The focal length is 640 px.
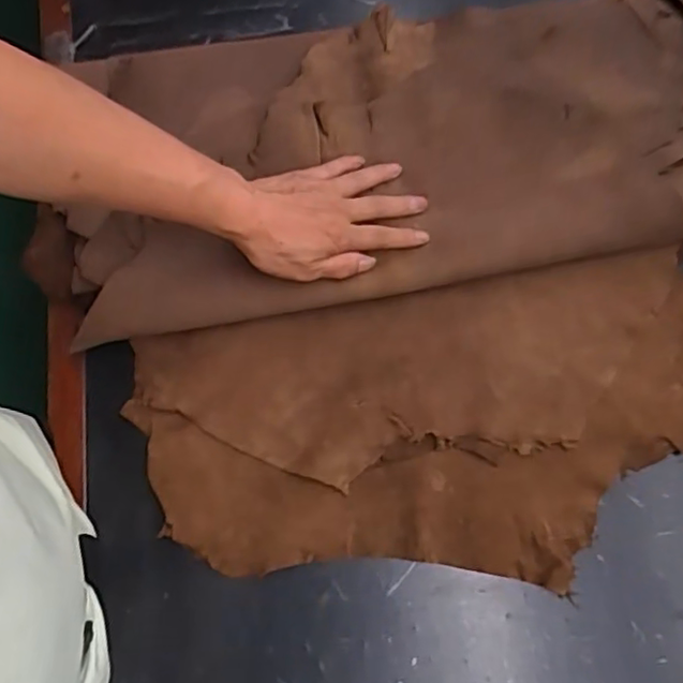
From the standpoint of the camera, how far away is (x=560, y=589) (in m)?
0.499

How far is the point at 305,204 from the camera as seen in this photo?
52.3cm

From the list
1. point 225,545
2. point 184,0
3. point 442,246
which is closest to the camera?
point 225,545

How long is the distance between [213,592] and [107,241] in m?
0.315

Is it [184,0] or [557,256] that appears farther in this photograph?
[184,0]

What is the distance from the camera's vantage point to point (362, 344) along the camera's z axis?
1.841 feet

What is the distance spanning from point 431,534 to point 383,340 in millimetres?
168

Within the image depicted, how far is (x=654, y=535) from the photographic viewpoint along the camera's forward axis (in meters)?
0.520

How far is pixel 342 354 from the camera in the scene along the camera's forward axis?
560 millimetres

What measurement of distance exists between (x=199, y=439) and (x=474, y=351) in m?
0.249

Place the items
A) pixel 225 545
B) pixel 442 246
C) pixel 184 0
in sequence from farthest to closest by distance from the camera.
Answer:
pixel 184 0, pixel 442 246, pixel 225 545

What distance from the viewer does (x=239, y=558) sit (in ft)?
1.697

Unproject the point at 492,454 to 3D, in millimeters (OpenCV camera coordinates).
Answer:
(128, 96, 536)

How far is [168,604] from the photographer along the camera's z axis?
51.6cm

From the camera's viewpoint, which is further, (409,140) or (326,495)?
(409,140)

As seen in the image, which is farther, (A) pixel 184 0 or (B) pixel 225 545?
(A) pixel 184 0

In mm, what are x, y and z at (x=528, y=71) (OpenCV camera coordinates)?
(181, -262, 610)

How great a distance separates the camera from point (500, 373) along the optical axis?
0.549m

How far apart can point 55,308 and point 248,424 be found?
0.210m

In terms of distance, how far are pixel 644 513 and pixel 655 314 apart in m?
0.178

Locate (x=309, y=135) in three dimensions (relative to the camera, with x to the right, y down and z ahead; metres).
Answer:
(-0.029, -0.189, 0.588)

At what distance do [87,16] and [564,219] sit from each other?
57.2 cm

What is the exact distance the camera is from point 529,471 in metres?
0.532
